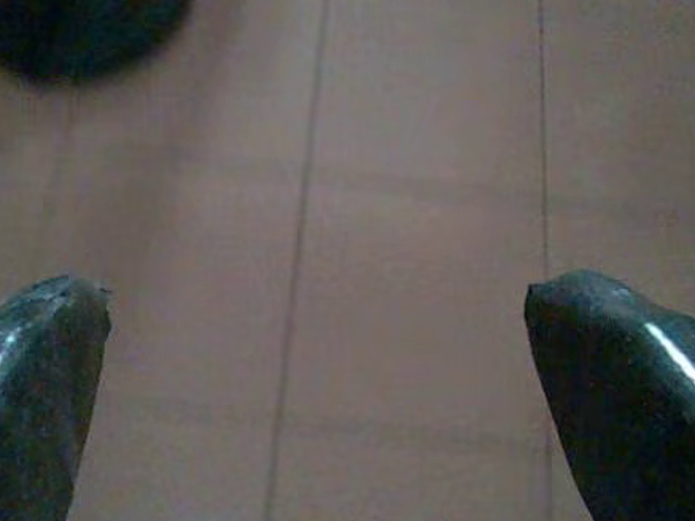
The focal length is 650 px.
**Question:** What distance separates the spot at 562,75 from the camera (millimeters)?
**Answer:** 828 mm

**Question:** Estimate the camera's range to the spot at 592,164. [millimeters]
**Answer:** 800 mm

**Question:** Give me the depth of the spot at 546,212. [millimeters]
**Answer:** 777 mm

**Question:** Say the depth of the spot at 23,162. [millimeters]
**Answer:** 756 mm

